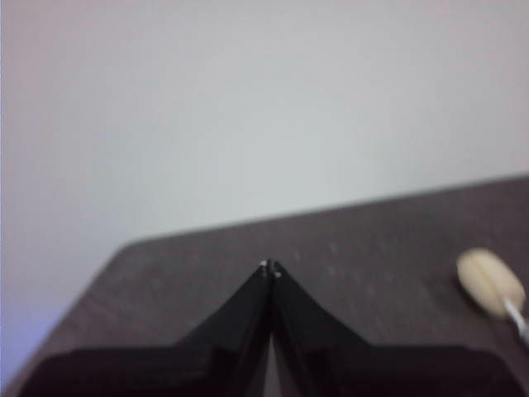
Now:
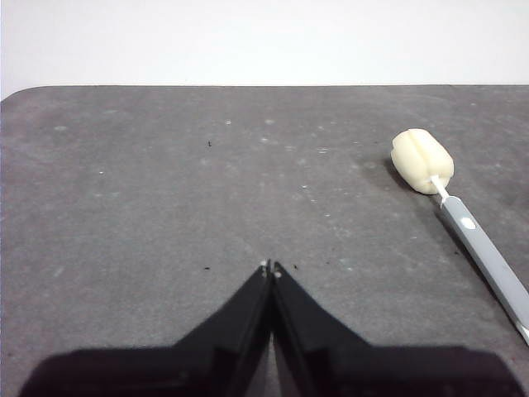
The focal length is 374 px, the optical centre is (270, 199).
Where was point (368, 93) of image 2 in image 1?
[426, 202]
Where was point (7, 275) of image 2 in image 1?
out of view
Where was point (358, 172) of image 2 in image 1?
[429, 298]
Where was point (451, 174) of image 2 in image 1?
[523, 297]
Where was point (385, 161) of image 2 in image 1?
[455, 283]
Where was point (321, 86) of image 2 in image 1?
[379, 201]
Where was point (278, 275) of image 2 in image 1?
on the gripper
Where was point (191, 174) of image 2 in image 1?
hidden
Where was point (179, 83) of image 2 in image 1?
[250, 220]
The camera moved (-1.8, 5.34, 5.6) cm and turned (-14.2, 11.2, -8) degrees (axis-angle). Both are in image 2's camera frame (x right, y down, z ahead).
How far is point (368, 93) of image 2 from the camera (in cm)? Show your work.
Same point in image 1: (426, 202)
Lens distortion: small
With the camera's turn undone = (426, 202) rotated by (14.2, -11.2, 8) degrees = (353, 126)
Disparity in y = 126 - 93 = 33 px
Pixels from centre = 126 - 199 = -73 px
Depth = (focal length · move down - pixels from centre · move ahead) / disparity = (374 · 5.34 - (-73) · 5.6) / 33 = (1997.16 - (-408.8)) / 33 = 2405.96 / 33 = 72.9 cm
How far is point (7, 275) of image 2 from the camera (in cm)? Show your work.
Same point in image 1: out of view, so can't triangulate
Depth ≈ 29.4 cm
